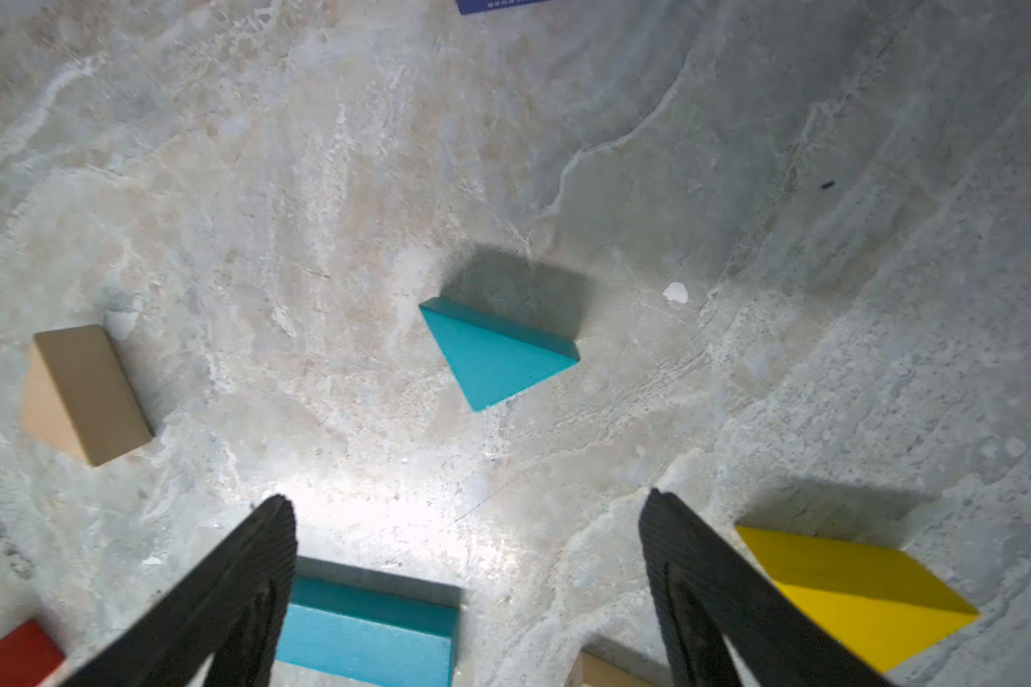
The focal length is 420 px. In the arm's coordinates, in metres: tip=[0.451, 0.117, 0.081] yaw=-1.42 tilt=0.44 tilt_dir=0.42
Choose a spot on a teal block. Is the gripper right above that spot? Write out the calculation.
Teal block: pixel (502, 356)
Where the gripper would land: (487, 436)
Offset right in the image ≈ 0.007 m
Offset up in the image ≈ 0.033 m
Image right, in the arm's axes = (cos(yaw), sin(yaw)) = (cos(-1.42), sin(-1.42)) = (0.150, -0.989)
Image up, in the arm's axes = (-sin(yaw), cos(yaw)) = (0.989, 0.150)
Move = offset right · image right + offset up · image up = 0.007 · (0.150, -0.989) + 0.033 · (0.989, 0.150) = (0.034, -0.002) m
New position = tip + move = (0.451, 0.117) + (0.034, -0.002) = (0.485, 0.115) m
Length of the move = √(0.034² + (-0.002)²) = 0.034 m
Lined up (within 0.02 m)? 0.034 ≥ 0.02, so no
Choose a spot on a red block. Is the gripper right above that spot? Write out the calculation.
Red block: pixel (25, 657)
Where the gripper would land: (487, 436)
Offset right in the image ≈ -0.236 m
Offset up in the image ≈ -0.119 m
Image right, in the arm's axes = (cos(yaw), sin(yaw)) = (cos(-1.42), sin(-1.42)) = (0.150, -0.989)
Image up, in the arm's axes = (-sin(yaw), cos(yaw)) = (0.989, 0.150)
Move = offset right · image right + offset up · image up = -0.236 · (0.150, -0.989) + (-0.119) · (0.989, 0.150) = (-0.153, 0.216) m
New position = tip + move = (0.451, 0.117) + (-0.153, 0.216) = (0.298, 0.333) m
Length of the move = √((-0.153)² + 0.216²) = 0.265 m
Lined up (within 0.02 m)? 0.265 ≥ 0.02, so no
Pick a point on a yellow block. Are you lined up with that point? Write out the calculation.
Yellow block: pixel (876, 600)
Where the gripper would land: (487, 436)
Offset right in the image ≈ 0.127 m
Offset up in the image ≈ -0.037 m
Image right, in the arm's axes = (cos(yaw), sin(yaw)) = (cos(-1.42), sin(-1.42)) = (0.150, -0.989)
Image up, in the arm's axes = (-sin(yaw), cos(yaw)) = (0.989, 0.150)
Move = offset right · image right + offset up · image up = 0.127 · (0.150, -0.989) + (-0.037) · (0.989, 0.150) = (-0.018, -0.131) m
New position = tip + move = (0.451, 0.117) + (-0.018, -0.131) = (0.433, -0.014) m
Length of the move = √((-0.018)² + (-0.131)²) = 0.132 m
Lined up (within 0.02 m)? 0.132 ≥ 0.02, so no
